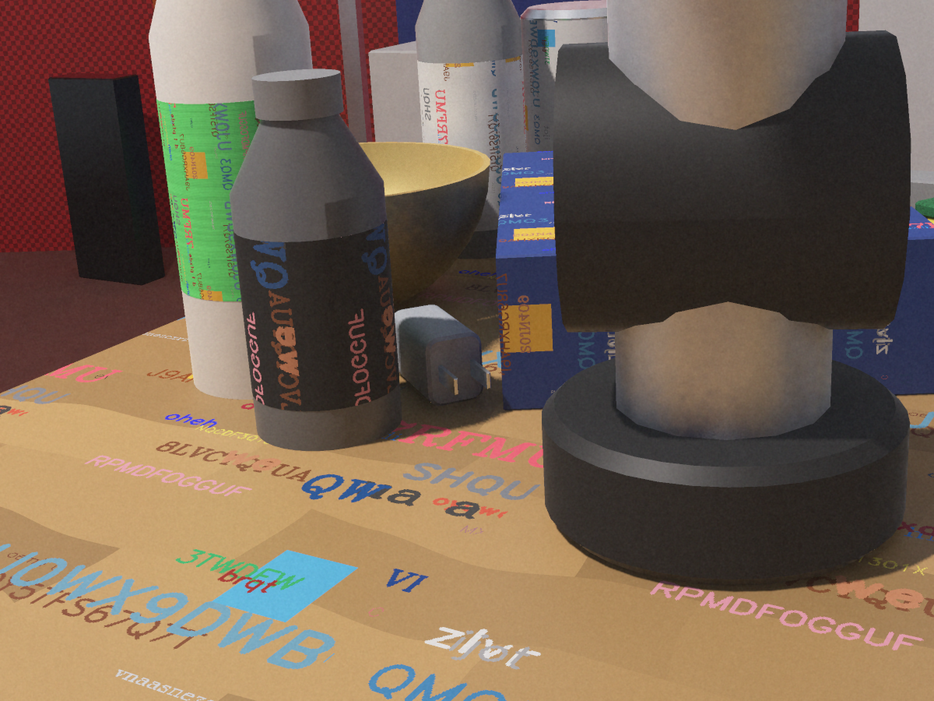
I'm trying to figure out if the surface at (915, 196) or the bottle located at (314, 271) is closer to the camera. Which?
It looks like the bottle located at (314, 271) is nearer.

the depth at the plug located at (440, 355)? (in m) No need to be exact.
Depth: 0.49 m.

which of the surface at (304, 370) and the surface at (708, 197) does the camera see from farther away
It would be the surface at (304, 370).

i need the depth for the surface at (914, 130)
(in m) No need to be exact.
Around 2.19 m.

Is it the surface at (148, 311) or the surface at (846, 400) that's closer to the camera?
The surface at (846, 400) is nearer.

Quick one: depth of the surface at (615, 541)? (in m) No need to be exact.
Estimated at 0.37 m.

